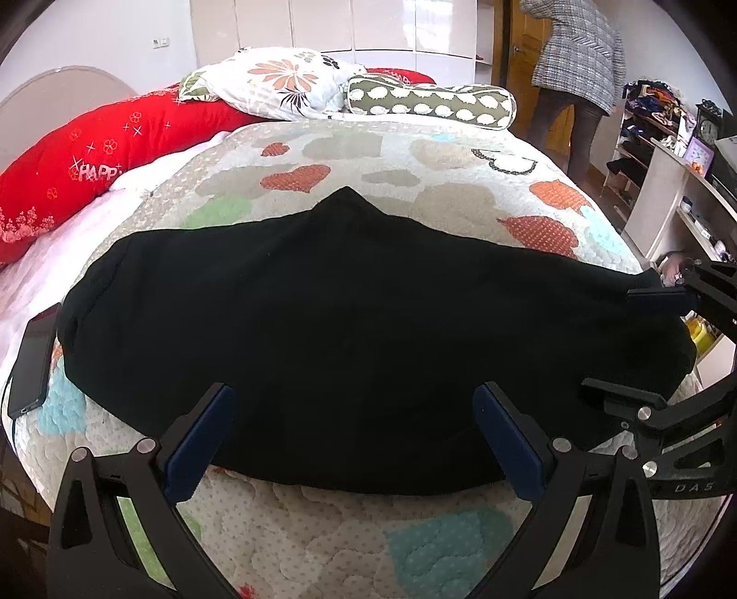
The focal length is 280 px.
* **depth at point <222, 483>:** 114 mm.
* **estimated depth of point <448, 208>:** 265 mm.
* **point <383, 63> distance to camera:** 1462 mm.
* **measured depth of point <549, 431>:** 110 mm.
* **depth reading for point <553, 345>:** 147 mm.
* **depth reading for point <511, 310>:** 167 mm.
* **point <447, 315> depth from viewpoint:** 165 mm.
